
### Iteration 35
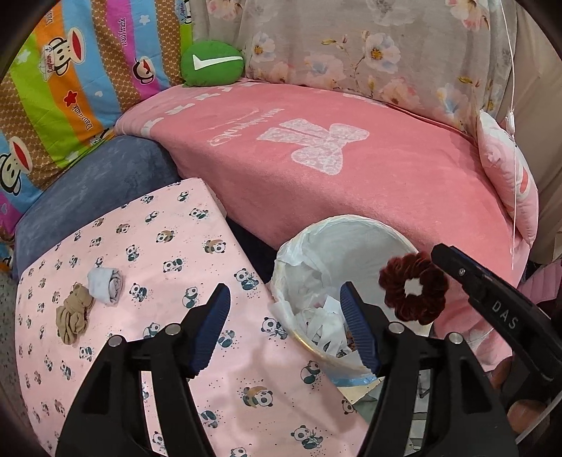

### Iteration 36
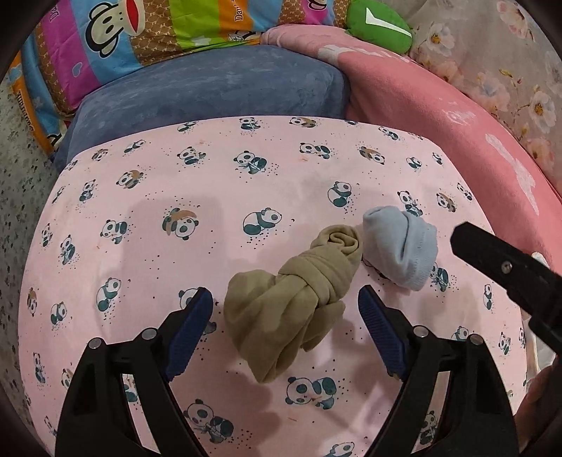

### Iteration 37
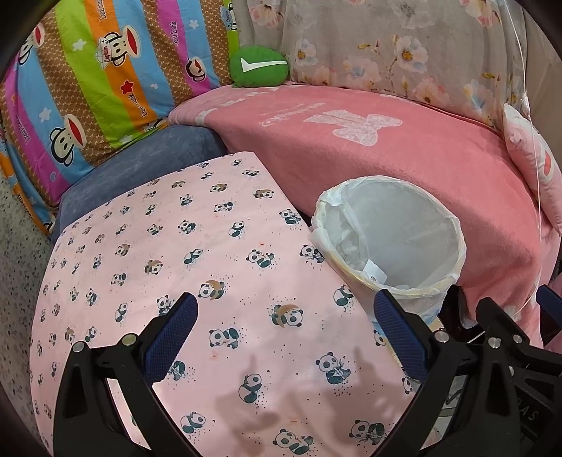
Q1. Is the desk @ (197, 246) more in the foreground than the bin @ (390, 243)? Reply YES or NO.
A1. YES

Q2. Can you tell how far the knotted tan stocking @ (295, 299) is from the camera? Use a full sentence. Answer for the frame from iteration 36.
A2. Along the camera's viewing axis, the knotted tan stocking @ (295, 299) is 10.5 centimetres out.

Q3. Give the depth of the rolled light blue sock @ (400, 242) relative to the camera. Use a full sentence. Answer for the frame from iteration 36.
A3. By my estimate, the rolled light blue sock @ (400, 242) is 13.2 centimetres from the camera.

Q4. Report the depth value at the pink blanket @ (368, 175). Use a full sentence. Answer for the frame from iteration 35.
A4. In camera coordinates, the pink blanket @ (368, 175) has a depth of 39.3 centimetres.

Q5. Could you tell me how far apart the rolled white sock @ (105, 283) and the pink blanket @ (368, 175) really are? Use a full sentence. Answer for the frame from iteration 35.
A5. The segment joining the rolled white sock @ (105, 283) and the pink blanket @ (368, 175) has a length of 49.2 centimetres.

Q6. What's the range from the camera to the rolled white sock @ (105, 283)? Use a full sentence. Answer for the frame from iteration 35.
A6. The z-distance from the camera to the rolled white sock @ (105, 283) is 22.7 centimetres.

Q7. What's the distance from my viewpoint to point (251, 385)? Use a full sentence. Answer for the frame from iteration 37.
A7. The distance from the camera to point (251, 385) is 17.2 centimetres.

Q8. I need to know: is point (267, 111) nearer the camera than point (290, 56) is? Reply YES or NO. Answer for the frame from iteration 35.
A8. YES

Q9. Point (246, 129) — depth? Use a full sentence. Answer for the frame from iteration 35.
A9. The image puts point (246, 129) at a depth of 49.9 centimetres.

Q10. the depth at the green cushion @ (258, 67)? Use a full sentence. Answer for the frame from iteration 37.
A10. The green cushion @ (258, 67) appears at a camera distance of 95.9 centimetres.

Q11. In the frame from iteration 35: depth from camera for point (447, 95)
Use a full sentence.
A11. The scene depth at point (447, 95) is 53.1 centimetres.

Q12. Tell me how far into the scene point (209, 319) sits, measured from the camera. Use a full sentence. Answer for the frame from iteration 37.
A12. Point (209, 319) is at a depth of 22.5 centimetres.

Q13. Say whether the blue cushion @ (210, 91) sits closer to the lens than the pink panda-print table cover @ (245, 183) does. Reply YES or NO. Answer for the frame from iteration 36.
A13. NO

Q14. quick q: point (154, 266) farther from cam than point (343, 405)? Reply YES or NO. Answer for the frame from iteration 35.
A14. YES

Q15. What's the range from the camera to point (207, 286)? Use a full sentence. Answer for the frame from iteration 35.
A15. Point (207, 286) sits 28.0 centimetres from the camera.

